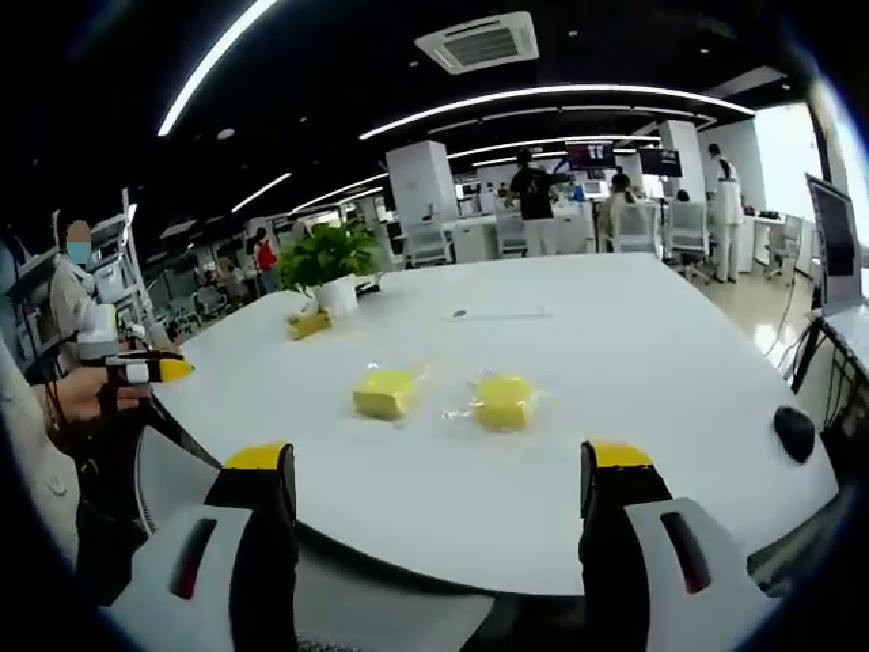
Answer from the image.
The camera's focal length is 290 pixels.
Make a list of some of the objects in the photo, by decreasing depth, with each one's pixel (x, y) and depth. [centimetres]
- white office chair: [425, 243], 373.4 cm
- white office chair: [509, 226], 322.3 cm
- black monitor: [581, 156], 267.1 cm
- white office chair: [633, 224], 203.6 cm
- yellow box: [300, 326], 82.7 cm
- green potted plant: [325, 264], 82.4 cm
- yellow wrapped block: [383, 394], 41.5 cm
- yellow wrapped block: [503, 402], 35.0 cm

